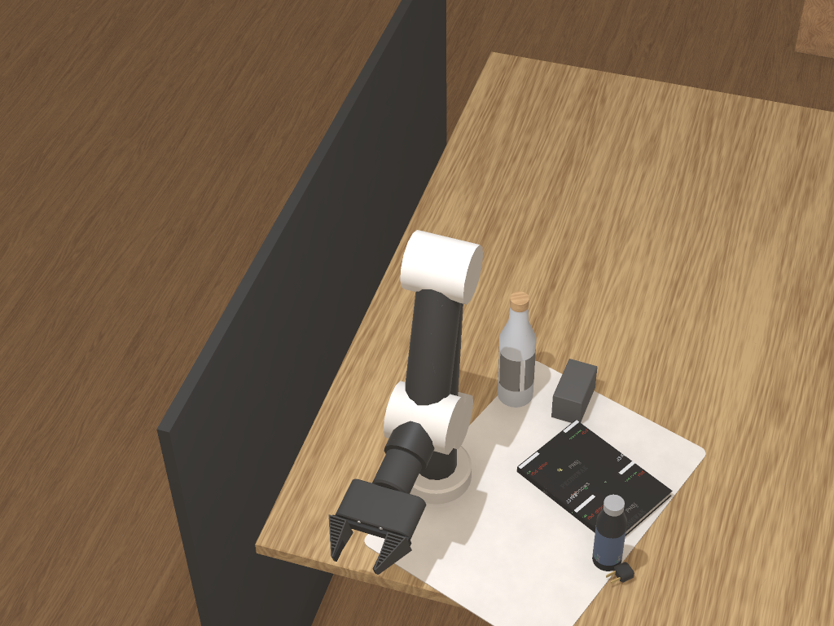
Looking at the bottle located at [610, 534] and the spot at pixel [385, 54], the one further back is the spot at pixel [385, 54].
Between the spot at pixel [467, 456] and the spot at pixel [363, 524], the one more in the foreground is the spot at pixel [363, 524].
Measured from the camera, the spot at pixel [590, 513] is 7.6 feet away.
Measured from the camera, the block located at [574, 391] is 8.0 feet away.
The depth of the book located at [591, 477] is 7.7 feet.
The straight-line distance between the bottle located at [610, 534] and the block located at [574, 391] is 1.0 feet.
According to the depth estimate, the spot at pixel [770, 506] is 7.7 feet from the camera.
